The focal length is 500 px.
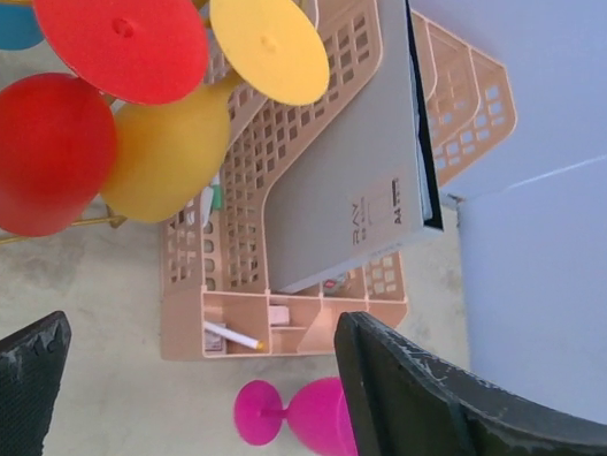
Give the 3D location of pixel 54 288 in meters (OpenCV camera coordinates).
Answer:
(-0.247, 0.060, 0.460)

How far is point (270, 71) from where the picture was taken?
24.3cm

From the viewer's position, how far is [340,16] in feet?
1.598

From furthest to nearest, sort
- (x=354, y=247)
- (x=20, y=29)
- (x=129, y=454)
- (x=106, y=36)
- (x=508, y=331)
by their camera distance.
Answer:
(x=508, y=331) → (x=129, y=454) → (x=354, y=247) → (x=20, y=29) → (x=106, y=36)

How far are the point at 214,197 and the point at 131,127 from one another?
1.037 ft

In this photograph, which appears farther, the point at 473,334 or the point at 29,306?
the point at 473,334

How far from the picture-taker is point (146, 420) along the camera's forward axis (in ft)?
1.612

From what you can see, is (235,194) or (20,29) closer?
(20,29)

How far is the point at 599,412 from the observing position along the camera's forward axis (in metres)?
0.808

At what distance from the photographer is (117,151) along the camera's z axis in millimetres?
297

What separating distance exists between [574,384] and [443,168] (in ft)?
1.469

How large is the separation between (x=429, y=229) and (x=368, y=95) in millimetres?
149

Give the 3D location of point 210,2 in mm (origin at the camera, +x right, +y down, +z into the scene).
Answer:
(-44, -105, 229)

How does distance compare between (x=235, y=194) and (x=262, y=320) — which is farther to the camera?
(x=235, y=194)

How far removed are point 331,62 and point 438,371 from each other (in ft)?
1.447

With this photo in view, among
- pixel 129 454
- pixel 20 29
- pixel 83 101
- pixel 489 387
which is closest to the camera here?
pixel 489 387

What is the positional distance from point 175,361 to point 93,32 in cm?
41.7

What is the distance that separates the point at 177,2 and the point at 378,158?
0.245m

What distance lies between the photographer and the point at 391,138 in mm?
416

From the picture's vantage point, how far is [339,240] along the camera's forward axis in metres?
0.458

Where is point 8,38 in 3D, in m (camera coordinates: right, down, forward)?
(-0.191, -0.123, 0.299)

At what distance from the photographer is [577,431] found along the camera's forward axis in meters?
0.068

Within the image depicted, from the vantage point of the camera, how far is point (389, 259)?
2.408ft
